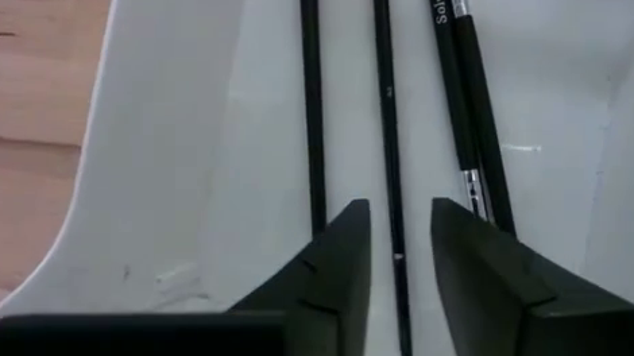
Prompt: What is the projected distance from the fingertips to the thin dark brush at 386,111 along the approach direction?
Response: About 4.3 cm, forward only.

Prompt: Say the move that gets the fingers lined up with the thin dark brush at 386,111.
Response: The offset is 0.5 cm to the left and 1.7 cm up.

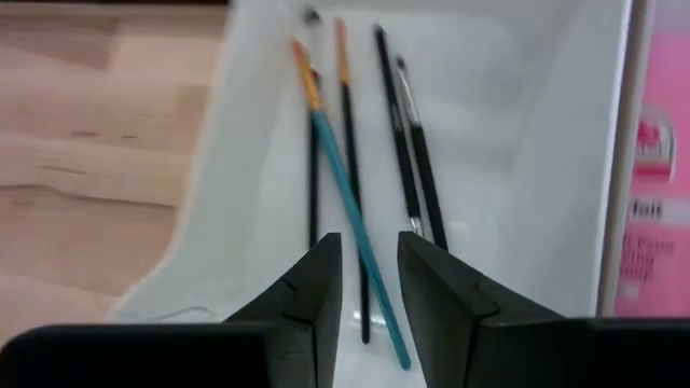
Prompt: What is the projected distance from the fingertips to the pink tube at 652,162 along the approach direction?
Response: About 2.2 cm, forward only.

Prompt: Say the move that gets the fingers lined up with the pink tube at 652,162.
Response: The offset is 9.7 cm to the right and 2.3 cm up.

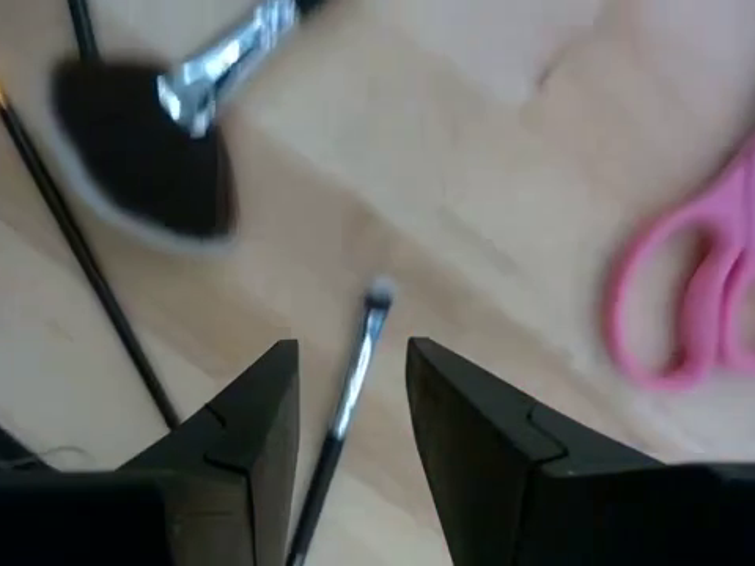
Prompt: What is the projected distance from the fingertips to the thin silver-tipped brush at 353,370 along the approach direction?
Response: About 6.4 cm, forward only.

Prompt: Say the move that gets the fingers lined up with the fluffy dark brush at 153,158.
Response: The offset is 6.3 cm to the left and 3.5 cm up.

